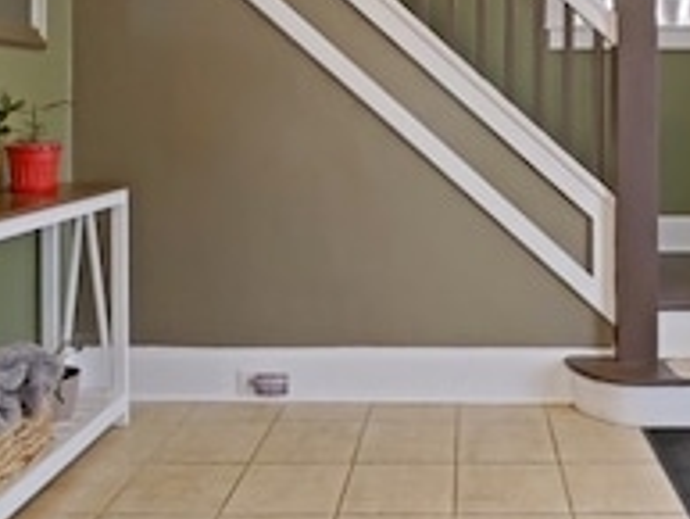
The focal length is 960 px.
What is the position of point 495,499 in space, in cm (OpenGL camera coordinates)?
(41, -61, -259)

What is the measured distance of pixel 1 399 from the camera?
252 centimetres

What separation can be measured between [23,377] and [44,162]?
0.63 meters

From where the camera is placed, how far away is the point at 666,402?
3.04 metres

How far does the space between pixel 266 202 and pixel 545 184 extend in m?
0.97

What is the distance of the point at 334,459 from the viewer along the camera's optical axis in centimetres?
292

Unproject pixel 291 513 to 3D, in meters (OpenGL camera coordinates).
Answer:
(-0.11, -0.62, -2.59)

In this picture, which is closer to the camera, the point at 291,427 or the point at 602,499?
the point at 602,499

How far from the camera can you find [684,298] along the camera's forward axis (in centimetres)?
335

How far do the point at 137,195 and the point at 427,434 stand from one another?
130 centimetres

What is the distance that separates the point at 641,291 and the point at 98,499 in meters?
1.75

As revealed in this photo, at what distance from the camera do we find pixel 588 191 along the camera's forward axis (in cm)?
319

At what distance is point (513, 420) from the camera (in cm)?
318

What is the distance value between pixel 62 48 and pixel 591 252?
77.4 inches

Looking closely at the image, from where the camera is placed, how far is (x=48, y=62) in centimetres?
332

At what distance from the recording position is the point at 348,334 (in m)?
3.42

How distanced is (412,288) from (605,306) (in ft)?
2.19

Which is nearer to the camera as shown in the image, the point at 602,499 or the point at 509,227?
the point at 602,499

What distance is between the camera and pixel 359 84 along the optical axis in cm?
326

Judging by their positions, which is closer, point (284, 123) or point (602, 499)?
point (602, 499)

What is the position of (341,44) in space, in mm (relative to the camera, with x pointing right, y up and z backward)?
(1, 751, -3265)
